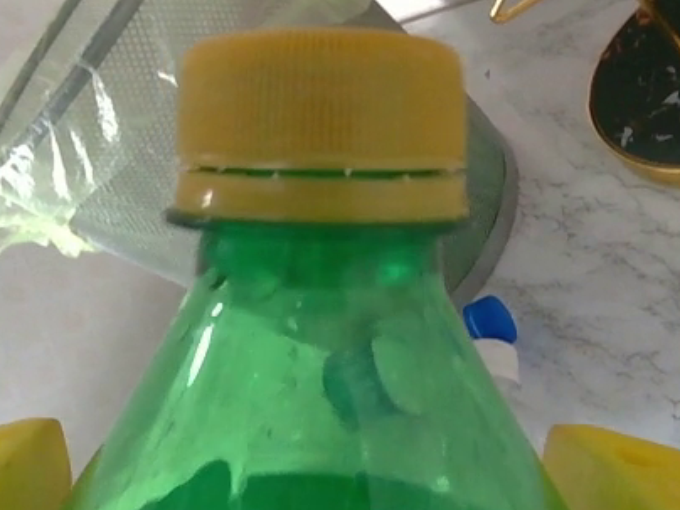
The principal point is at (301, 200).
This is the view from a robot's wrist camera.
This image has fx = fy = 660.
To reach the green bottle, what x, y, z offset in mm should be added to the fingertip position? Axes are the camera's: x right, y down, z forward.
[1, -11, -24]

